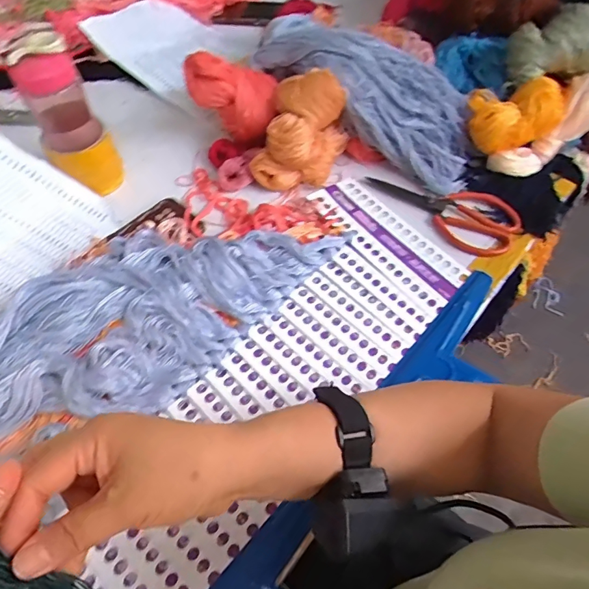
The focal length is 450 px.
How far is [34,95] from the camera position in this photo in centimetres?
51.2

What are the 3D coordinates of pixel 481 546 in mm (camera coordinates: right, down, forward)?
(120, 162, 288)

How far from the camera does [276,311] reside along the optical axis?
1.683ft

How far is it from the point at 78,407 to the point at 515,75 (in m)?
0.685

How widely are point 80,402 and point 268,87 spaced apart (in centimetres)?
45.5

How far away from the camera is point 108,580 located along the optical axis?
380 millimetres

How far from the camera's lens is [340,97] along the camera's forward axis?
22.15 inches

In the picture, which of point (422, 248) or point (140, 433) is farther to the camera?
point (422, 248)

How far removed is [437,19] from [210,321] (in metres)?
0.590

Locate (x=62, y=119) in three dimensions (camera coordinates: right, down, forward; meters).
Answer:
(-0.283, -0.213, 0.544)

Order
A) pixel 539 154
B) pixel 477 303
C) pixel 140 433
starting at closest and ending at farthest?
1. pixel 140 433
2. pixel 477 303
3. pixel 539 154

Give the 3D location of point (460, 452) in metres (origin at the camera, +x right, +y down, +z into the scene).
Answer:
(0.121, 0.115, 0.324)

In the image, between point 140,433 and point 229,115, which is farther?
point 229,115

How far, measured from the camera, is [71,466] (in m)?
0.252

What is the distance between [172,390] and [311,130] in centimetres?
35.0

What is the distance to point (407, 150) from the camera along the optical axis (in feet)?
2.012

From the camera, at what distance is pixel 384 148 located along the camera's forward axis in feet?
2.025

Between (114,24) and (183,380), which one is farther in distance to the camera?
(114,24)

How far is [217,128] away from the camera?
2.179 ft

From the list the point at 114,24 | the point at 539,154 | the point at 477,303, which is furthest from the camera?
the point at 114,24

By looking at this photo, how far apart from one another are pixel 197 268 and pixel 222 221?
12.5cm

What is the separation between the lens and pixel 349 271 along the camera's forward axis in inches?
21.57

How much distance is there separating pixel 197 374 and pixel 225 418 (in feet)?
0.180
